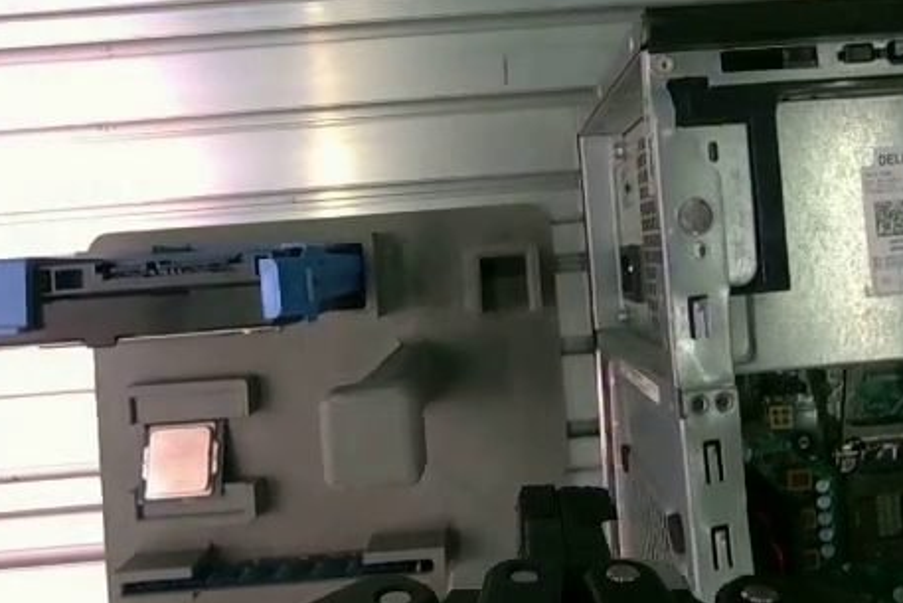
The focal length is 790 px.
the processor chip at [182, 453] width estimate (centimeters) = 3
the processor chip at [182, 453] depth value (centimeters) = 35
